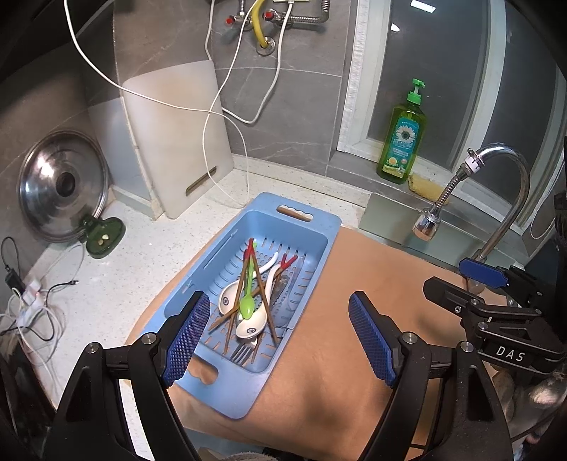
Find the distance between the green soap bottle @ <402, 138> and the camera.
The depth is 42.4 centimetres.
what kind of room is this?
A kitchen, by the sink
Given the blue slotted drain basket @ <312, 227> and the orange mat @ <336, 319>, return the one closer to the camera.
The closer one is the orange mat.
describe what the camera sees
Black gripper fingers with blue pads reach toward a blue basket of spoons and other utensils, with a faucet, a green pump bottle and a pot lid around it.
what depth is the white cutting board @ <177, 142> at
Its depth is about 43.7 centimetres.
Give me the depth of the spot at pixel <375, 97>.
I'd say 46.7 centimetres.
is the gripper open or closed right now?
Open
